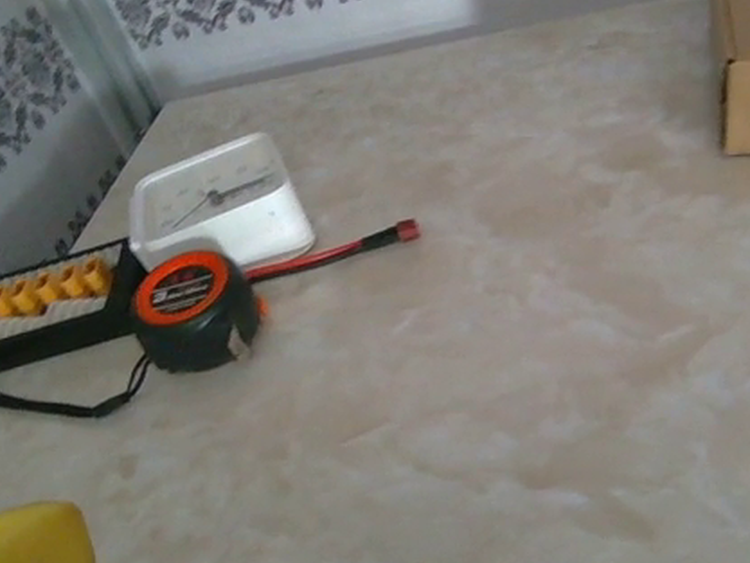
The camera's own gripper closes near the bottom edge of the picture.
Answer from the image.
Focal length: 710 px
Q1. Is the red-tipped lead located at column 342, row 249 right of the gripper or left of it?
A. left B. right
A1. A. left

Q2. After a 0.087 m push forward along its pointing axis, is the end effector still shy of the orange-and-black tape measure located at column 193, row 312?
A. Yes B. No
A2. A. Yes

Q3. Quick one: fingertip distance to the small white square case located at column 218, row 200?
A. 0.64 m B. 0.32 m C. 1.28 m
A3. B. 0.32 m

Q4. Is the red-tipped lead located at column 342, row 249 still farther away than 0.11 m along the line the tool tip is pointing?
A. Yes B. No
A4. A. Yes

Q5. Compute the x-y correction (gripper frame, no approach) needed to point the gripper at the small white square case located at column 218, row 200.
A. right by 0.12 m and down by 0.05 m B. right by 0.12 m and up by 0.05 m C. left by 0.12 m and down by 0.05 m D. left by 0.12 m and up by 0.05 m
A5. C. left by 0.12 m and down by 0.05 m

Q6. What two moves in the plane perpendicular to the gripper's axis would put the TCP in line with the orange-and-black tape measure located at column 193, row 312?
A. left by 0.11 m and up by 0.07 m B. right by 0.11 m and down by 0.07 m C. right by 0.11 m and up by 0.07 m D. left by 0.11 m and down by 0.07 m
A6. D. left by 0.11 m and down by 0.07 m

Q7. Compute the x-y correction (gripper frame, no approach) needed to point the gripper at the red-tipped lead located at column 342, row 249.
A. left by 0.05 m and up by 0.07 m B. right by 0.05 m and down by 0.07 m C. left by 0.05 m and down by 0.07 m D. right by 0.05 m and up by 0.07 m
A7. C. left by 0.05 m and down by 0.07 m

